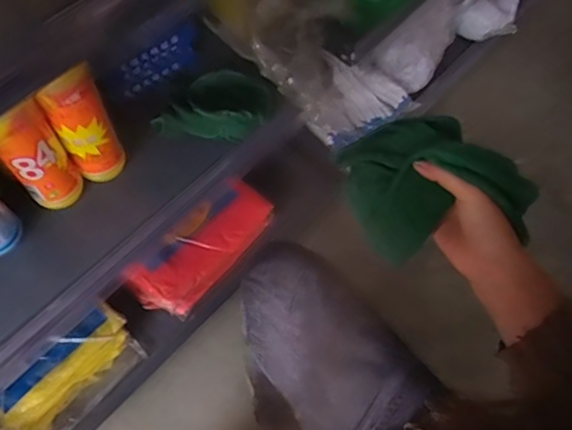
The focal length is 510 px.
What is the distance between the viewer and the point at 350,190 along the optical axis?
497 mm

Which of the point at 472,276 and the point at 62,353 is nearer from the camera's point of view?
the point at 472,276

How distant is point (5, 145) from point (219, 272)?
406mm

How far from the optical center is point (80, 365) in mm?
731

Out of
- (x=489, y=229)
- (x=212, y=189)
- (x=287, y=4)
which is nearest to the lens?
(x=489, y=229)

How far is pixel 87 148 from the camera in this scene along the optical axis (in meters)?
0.553

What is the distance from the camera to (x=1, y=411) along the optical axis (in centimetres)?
67.6

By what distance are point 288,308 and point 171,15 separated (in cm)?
38.4

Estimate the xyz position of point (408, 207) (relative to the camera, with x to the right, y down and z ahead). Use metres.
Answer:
(0.111, -0.007, 0.460)

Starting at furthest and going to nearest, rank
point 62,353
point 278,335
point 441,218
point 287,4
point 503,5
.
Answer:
point 503,5 → point 62,353 → point 287,4 → point 278,335 → point 441,218

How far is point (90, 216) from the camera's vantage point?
2.167 feet

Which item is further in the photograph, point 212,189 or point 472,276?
point 212,189

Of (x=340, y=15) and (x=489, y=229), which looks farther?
(x=340, y=15)

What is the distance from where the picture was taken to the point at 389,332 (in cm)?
56.3

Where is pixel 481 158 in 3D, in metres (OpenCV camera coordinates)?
(0.155, -0.044, 0.402)

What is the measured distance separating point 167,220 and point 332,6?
410 millimetres

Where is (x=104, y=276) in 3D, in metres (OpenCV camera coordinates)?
(-0.277, 0.095, 0.778)

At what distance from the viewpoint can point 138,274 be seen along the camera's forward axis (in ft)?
2.622

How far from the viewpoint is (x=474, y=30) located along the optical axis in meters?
1.102

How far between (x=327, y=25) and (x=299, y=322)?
429 millimetres

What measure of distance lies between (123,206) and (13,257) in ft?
0.472

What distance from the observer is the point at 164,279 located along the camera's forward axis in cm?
78.3

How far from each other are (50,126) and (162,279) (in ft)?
1.063
